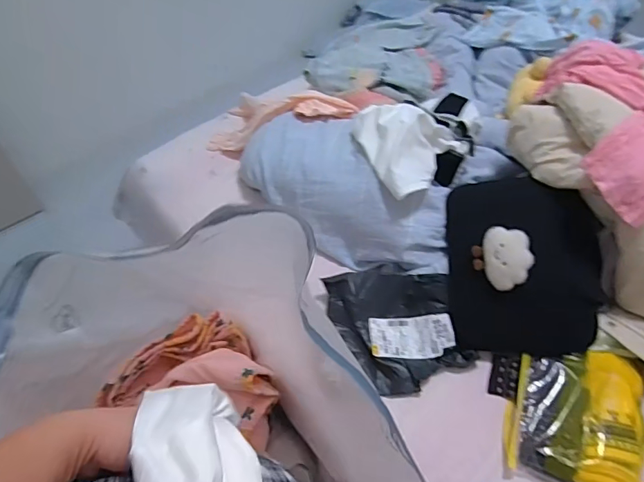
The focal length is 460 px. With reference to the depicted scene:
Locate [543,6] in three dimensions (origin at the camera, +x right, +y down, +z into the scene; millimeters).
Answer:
(566, -605, 1235)

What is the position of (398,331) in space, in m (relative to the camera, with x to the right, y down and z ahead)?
(0.142, 0.170, 0.882)

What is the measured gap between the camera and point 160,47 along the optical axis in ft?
6.797

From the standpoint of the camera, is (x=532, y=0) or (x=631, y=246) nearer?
(x=631, y=246)

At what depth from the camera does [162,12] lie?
6.713 feet

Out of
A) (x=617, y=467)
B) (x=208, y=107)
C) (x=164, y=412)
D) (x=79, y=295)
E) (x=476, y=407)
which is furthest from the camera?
(x=208, y=107)

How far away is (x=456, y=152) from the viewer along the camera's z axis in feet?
3.113

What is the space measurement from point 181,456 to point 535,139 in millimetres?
807

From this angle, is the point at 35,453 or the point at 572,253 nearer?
the point at 35,453

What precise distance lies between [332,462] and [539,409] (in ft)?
1.135

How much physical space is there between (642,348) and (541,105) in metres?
0.453

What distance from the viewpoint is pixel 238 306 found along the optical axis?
0.923 m

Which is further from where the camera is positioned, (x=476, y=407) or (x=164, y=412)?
(x=476, y=407)

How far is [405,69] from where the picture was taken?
3.864ft

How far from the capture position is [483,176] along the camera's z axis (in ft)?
3.229

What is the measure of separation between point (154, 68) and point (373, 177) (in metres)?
1.636

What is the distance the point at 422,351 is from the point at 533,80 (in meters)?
0.629

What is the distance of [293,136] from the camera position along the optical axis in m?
1.036

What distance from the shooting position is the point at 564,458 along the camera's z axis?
0.729m

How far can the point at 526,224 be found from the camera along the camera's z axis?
896 millimetres

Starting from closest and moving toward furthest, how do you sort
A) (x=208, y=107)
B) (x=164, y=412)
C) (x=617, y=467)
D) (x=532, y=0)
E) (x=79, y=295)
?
1. (x=164, y=412)
2. (x=79, y=295)
3. (x=617, y=467)
4. (x=532, y=0)
5. (x=208, y=107)

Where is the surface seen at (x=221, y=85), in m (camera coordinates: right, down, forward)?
(-0.526, -0.809, 2.349)

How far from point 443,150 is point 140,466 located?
2.661 feet
